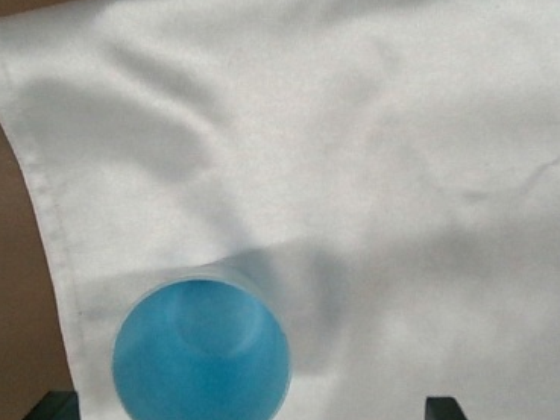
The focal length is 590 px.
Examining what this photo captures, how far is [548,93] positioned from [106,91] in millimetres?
238

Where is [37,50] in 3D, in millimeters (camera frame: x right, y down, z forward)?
(-123, -81, 298)

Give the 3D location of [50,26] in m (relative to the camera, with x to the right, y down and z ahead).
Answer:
(-0.116, -0.093, 0.298)

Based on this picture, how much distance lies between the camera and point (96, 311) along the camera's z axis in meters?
0.33

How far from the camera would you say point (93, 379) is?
33.3 cm

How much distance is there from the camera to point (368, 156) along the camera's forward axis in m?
0.32

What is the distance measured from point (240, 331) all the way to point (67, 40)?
179 mm

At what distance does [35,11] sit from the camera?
30.3 centimetres

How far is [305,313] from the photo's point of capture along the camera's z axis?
0.33 metres

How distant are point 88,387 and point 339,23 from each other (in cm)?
24.4

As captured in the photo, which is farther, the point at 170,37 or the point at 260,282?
the point at 260,282

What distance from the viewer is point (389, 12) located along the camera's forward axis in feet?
1.02

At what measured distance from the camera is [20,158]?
1.030 ft

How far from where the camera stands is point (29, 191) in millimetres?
321

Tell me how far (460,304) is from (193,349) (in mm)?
152

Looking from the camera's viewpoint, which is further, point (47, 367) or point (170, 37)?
point (47, 367)

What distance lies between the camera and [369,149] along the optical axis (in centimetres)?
31.9

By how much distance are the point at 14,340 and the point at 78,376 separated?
41mm

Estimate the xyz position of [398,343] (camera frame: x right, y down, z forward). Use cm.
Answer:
(6.7, 7.5, 33.1)

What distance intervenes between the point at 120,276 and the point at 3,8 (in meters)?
0.16

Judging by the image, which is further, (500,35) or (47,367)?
(47,367)
